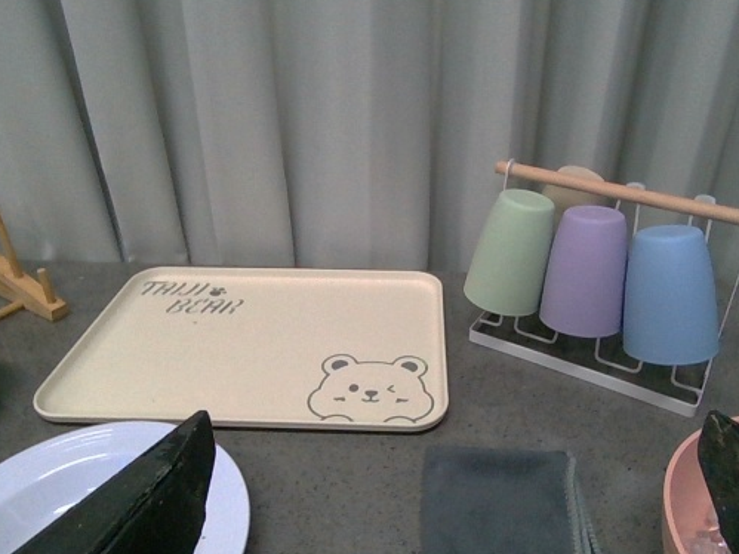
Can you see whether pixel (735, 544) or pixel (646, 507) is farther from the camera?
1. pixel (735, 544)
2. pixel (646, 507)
2. pixel (646, 507)
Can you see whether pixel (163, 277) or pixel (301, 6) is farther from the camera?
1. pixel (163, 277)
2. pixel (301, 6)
1. pixel (163, 277)
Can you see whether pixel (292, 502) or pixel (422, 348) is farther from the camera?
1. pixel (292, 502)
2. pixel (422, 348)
2. pixel (422, 348)
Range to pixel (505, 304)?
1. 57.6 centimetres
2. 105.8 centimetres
1. 57.6 centimetres
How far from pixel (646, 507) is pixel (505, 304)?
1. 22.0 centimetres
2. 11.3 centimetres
1. 22.0 centimetres
